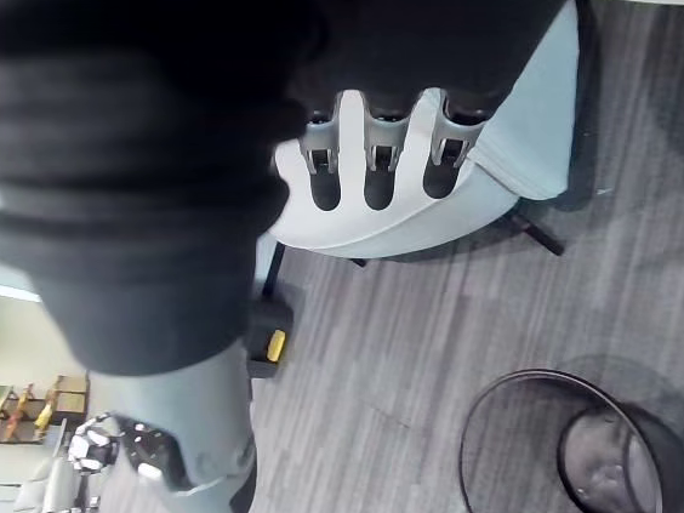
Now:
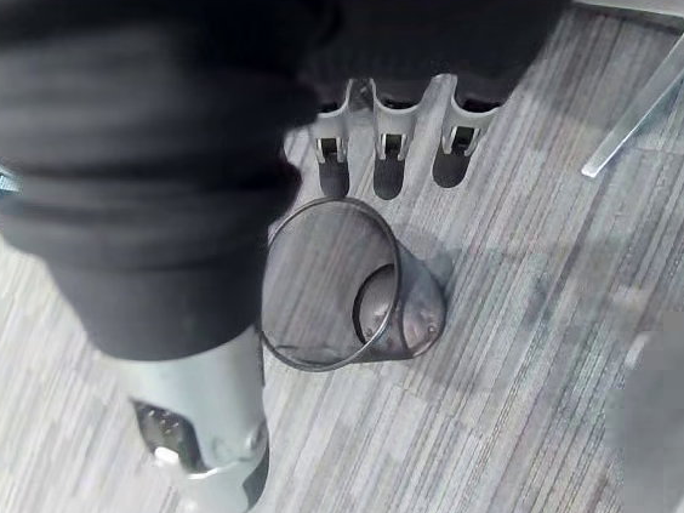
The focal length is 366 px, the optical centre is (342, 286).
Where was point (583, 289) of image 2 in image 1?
out of view
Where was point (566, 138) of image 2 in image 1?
out of view
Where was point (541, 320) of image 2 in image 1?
out of view
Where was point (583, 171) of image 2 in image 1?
out of view
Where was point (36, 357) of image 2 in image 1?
hidden
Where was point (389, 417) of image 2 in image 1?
out of view
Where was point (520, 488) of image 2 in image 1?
out of view
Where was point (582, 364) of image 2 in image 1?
out of view
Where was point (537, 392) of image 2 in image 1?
out of view
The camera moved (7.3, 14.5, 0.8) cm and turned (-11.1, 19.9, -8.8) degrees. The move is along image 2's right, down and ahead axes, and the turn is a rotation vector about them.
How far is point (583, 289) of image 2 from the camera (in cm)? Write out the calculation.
Match in image 1: out of view, so can't triangulate
Depth by eye ≈ 53.3 cm
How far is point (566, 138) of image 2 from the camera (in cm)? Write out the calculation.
Match in image 1: out of view, so can't triangulate
Depth by eye ≈ 58.2 cm
